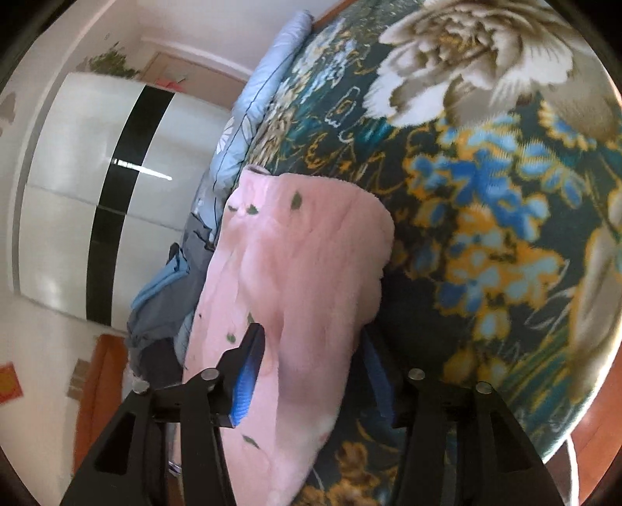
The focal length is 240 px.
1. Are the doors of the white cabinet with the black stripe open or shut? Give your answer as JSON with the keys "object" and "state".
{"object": "white cabinet doors", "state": "shut"}
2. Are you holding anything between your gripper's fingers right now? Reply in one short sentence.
No, your fingers are spread apart and don't appear to be gripping anything.
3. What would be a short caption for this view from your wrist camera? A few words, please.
Gripper over a bed with floral bedding
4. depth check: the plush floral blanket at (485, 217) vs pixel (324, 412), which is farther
pixel (324, 412)
